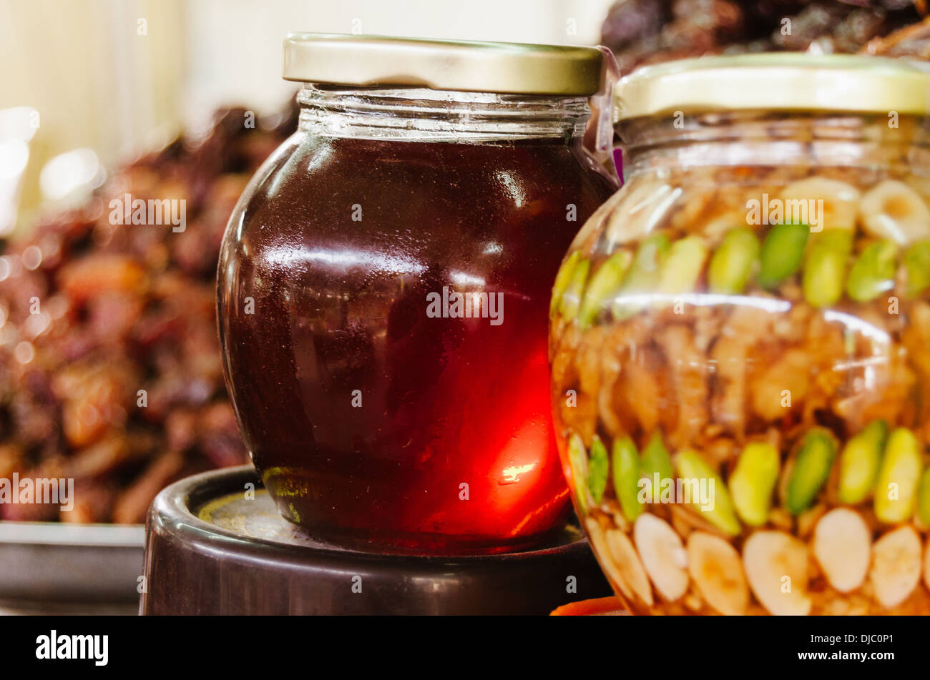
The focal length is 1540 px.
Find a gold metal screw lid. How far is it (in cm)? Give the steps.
Pixel: (443, 64)
Edge pixels: (287, 56), (599, 72)
Size in pixels = sqrt((599 - 287)^2 + (72 - 56)^2) = 312 px
True size: about 7.2 cm
Depth = focal length * true size / size in pixels = 1540 * 7.2 / 312 = 35.5 cm
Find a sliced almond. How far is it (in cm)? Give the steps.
Pixel: (777, 572)
Edge pixels: (761, 531), (795, 615)
Size in pixels = sqrt((795 - 761)^2 + (615 - 531)^2) = 91 px
True size: about 1.7 cm
Depth = focal length * true size / size in pixels = 1540 * 1.7 / 91 = 28.8 cm
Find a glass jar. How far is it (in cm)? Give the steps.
Pixel: (408, 292)
Edge pixels: (378, 548), (442, 43)
Size in pixels = sqrt((442 - 378)^2 + (548 - 43)^2) = 509 px
True size: about 11.9 cm
Depth = focal length * true size / size in pixels = 1540 * 11.9 / 509 = 36.0 cm
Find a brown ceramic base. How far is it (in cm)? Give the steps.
Pixel: (331, 578)
Edge pixels: (149, 544), (610, 593)
Size in pixels = sqrt((610 - 149)^2 + (593 - 544)^2) = 464 px
True size: about 11.0 cm
Depth = focal length * true size / size in pixels = 1540 * 11.0 / 464 = 36.5 cm
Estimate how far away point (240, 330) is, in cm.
36.8
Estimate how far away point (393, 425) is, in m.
0.353
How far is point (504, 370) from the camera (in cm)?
35.4
